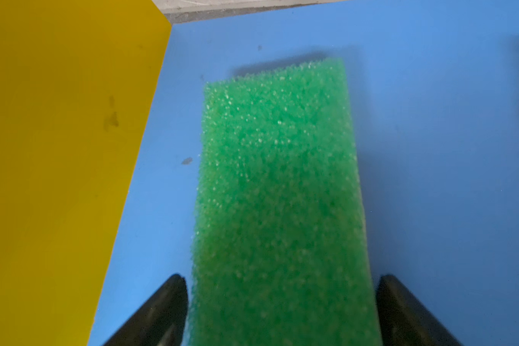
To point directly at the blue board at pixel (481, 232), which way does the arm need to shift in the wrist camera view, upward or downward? Up.
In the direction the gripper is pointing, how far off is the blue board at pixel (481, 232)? Around 0.9 cm.
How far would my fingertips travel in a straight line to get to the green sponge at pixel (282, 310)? Around 0.9 cm.
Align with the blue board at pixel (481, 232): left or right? Right.
